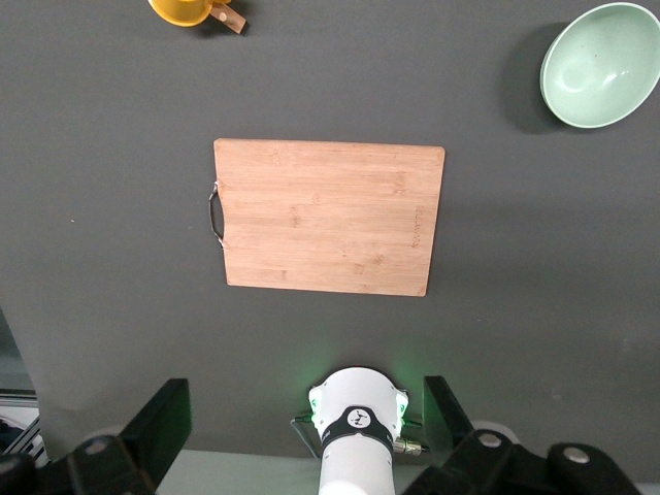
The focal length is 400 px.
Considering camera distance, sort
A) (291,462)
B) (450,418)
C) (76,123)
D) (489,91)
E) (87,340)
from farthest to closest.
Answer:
1. (291,462)
2. (87,340)
3. (76,123)
4. (489,91)
5. (450,418)

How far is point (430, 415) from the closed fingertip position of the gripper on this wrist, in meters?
0.05

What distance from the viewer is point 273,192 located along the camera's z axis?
0.60 m

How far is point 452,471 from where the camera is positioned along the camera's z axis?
8.7 centimetres

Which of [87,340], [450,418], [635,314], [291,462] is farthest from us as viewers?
[291,462]

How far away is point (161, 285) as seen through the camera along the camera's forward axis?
0.69m

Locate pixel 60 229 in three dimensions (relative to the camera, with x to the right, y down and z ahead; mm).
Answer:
(-456, -37, 662)

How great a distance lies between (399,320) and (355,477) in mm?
252

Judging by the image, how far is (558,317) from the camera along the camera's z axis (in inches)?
26.11

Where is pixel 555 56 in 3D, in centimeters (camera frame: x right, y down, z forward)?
(28.0, -24.6, 49.9)

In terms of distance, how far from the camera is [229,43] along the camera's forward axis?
533 millimetres

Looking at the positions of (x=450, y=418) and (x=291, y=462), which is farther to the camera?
(x=291, y=462)

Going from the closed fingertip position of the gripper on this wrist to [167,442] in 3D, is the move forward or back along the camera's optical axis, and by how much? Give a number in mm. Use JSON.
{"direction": "back", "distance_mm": 34}

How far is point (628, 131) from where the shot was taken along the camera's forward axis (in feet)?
1.78

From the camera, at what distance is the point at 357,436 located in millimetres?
618

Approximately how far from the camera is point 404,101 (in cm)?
54.7

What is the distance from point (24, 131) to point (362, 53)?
51.7cm

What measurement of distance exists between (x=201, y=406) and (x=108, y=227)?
0.40 m

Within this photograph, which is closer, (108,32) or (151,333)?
(108,32)

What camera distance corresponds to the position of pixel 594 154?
1.825ft

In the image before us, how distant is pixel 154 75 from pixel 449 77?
0.41 metres

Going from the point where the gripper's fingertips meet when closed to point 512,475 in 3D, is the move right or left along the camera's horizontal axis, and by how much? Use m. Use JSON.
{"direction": "right", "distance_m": 0.054}

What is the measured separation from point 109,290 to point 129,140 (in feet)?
0.90

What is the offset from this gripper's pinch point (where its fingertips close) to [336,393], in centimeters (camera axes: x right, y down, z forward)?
(1.7, 19.0, 54.7)

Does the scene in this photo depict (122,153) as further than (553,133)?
Yes

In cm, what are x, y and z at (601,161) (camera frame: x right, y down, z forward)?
(37.9, -12.8, 55.9)

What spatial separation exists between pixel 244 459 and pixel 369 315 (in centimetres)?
44.9
